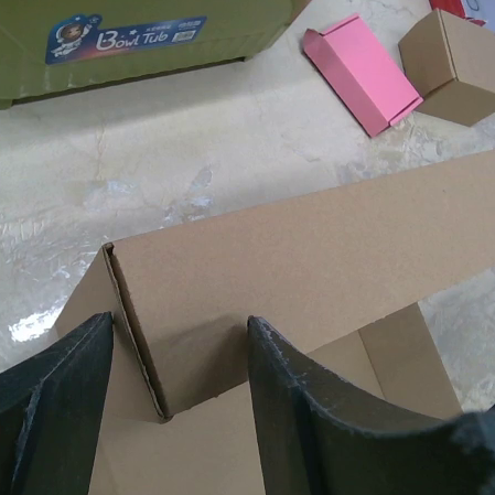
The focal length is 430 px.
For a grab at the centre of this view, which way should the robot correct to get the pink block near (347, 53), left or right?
right

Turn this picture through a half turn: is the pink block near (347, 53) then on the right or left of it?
left

